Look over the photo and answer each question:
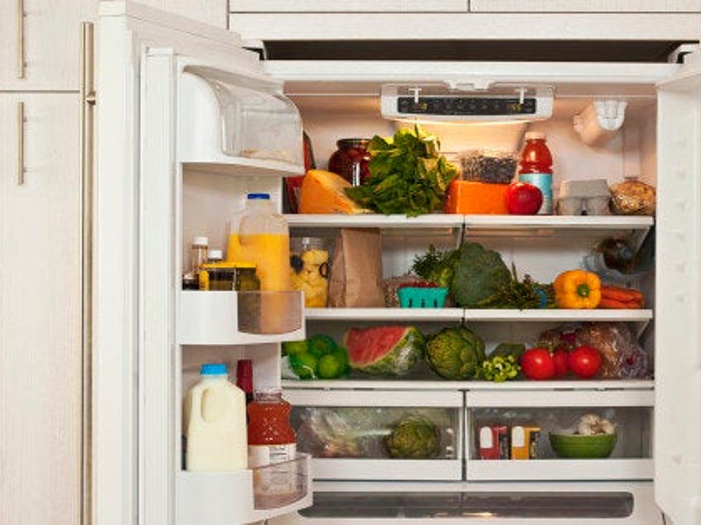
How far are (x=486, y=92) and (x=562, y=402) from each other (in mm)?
813

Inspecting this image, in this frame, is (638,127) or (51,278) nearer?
(51,278)

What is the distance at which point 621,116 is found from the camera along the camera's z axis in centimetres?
297

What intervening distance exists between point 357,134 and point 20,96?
102 cm

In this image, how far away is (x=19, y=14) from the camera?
2850mm

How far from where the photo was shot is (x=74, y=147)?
2.85 meters

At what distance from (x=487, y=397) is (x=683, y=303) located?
1.87 feet

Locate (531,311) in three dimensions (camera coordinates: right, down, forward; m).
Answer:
(0.47, 0.13, 3.09)

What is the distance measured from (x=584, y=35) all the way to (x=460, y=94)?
0.33m

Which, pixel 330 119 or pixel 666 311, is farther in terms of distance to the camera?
pixel 330 119

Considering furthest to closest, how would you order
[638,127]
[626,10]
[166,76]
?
[638,127]
[626,10]
[166,76]

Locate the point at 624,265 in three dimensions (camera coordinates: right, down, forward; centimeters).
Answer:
(75, 1, 328)

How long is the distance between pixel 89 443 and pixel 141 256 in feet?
1.29

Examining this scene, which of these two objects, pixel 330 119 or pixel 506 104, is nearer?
pixel 506 104

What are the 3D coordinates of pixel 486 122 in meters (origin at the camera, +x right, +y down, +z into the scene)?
(0.33, -0.34, 2.93)

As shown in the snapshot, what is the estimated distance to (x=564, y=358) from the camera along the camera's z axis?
10.5ft

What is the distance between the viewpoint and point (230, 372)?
9.12ft

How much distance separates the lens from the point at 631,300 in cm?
317

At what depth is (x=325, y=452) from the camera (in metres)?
3.11

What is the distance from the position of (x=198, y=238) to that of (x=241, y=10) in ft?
2.09

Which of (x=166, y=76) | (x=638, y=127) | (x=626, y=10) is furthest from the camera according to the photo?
(x=638, y=127)

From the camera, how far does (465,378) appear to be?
3.17 metres

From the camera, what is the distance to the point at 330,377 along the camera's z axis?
10.3ft
